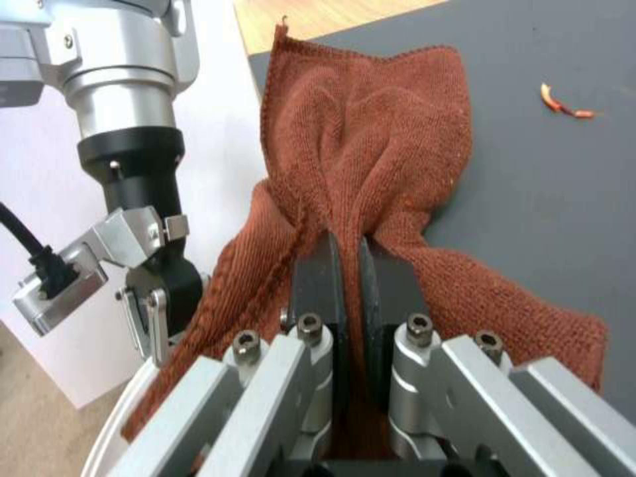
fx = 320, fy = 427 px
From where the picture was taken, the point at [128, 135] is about 22cm away.
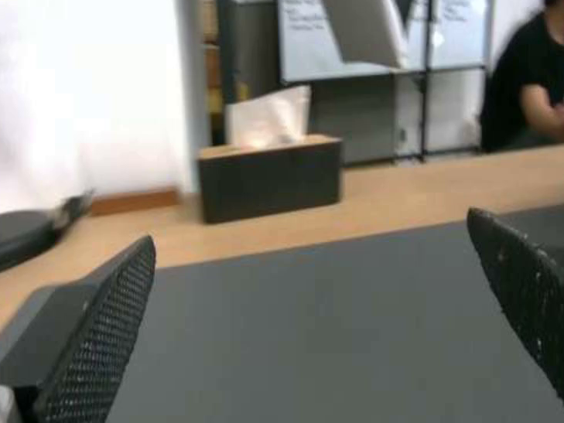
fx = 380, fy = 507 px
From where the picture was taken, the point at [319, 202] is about 62cm away.
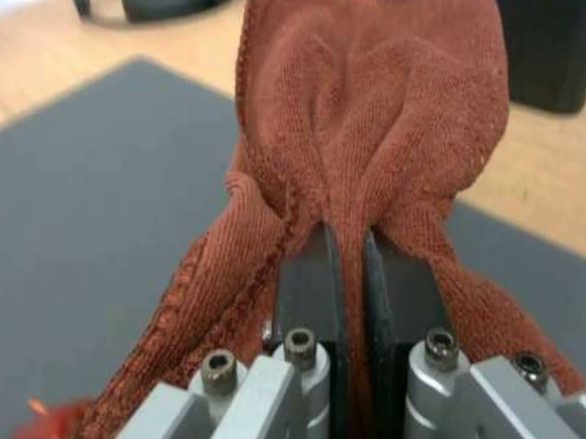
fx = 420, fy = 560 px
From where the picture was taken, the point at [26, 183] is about 32cm away.
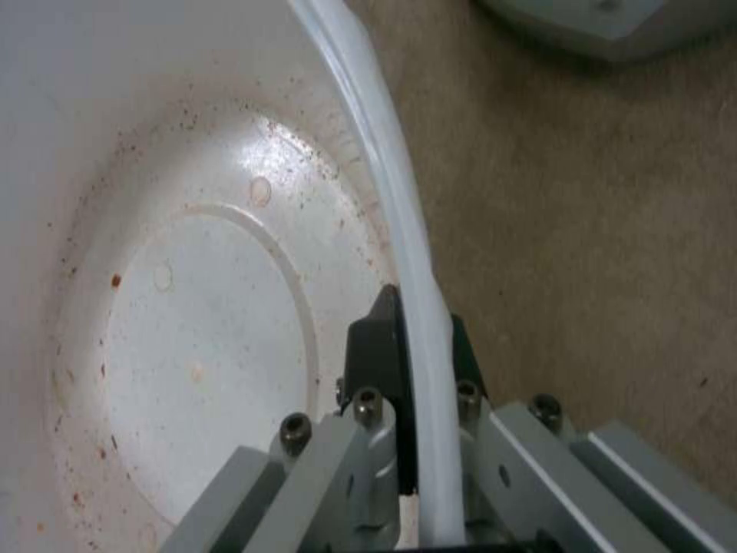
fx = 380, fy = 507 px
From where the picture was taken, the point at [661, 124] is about 56cm away.
